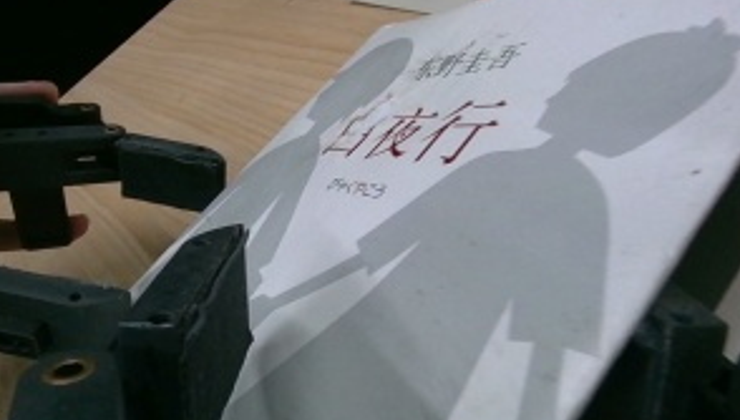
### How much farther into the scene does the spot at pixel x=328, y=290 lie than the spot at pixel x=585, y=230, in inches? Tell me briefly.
Approximately 1 inch.

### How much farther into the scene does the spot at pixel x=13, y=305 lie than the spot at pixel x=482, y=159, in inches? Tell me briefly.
Approximately 1 inch.

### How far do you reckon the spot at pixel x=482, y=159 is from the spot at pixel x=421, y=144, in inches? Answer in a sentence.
I'd say 1 inch.

